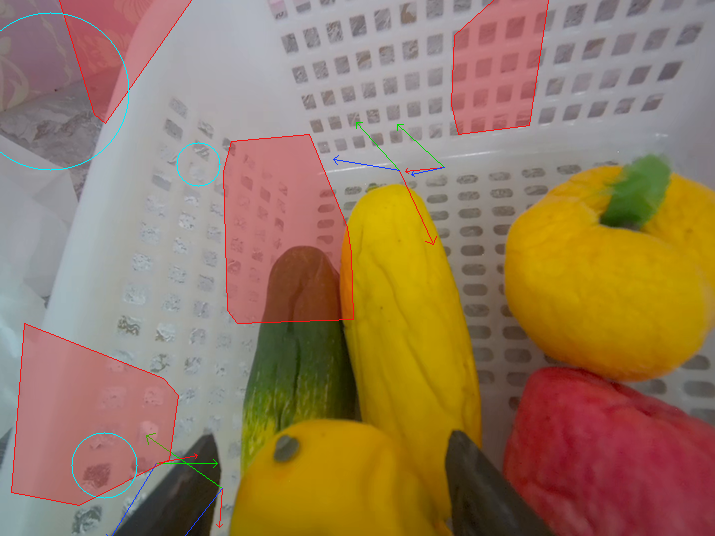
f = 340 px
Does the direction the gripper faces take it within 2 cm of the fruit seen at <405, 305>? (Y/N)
N
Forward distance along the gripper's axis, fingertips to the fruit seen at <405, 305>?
That'd be 3.5 cm.
